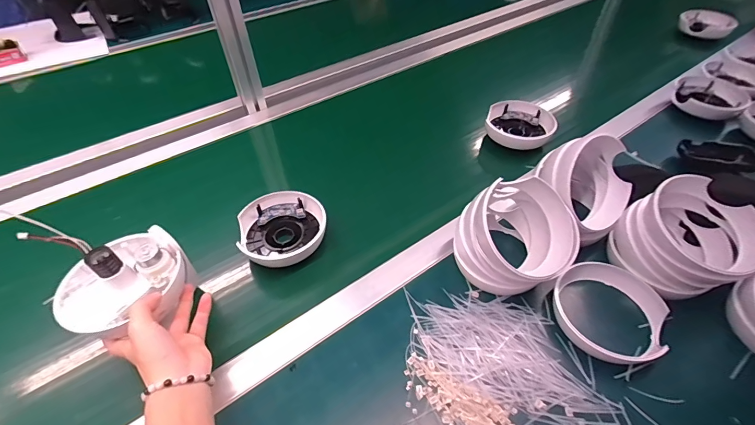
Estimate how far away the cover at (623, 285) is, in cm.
41.1
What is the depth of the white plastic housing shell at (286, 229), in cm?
49.3
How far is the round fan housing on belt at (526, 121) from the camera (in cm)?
64.3
